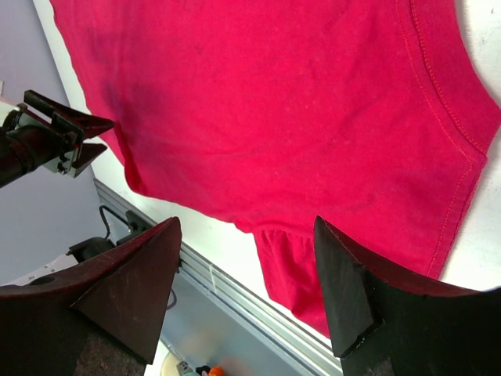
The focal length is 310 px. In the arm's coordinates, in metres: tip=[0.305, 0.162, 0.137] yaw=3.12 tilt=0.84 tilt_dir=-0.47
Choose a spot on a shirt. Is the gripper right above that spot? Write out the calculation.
Shirt: pixel (274, 103)
Going straight down, the gripper lands at: (370, 150)
Gap right in the picture ≈ -0.092 m
Gap up in the picture ≈ 0.016 m
Picture right, in the arm's axes = (cos(yaw), sin(yaw)) = (cos(3.12), sin(3.12)) = (-1.000, 0.022)
Picture up, in the arm's axes = (-sin(yaw), cos(yaw)) = (-0.022, -1.000)
Move = gap right * picture right + gap up * picture up = -0.092 * (-1.000, 0.022) + 0.016 * (-0.022, -1.000) = (0.092, -0.018) m
Target = tip + move = (0.305, 0.162) + (0.092, -0.018) = (0.397, 0.144) m
Length of the move = sqrt(0.092^2 + (-0.018)^2) = 0.094 m
Lined up (within 0.02 m)? 0.094 >= 0.02, so no
